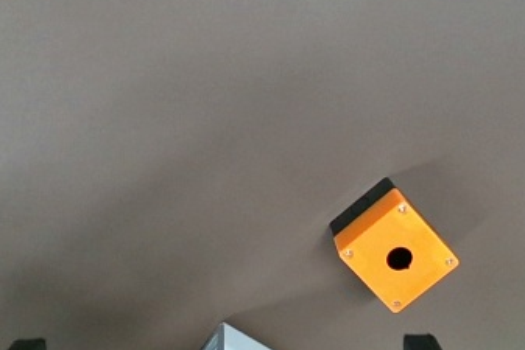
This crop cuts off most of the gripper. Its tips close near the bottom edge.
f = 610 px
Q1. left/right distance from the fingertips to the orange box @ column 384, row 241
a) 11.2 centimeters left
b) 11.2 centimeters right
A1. b

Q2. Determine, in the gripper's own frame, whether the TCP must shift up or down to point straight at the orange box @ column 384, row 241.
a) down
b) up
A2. a

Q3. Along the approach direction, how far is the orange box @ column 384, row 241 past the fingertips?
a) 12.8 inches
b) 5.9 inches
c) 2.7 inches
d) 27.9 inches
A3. a

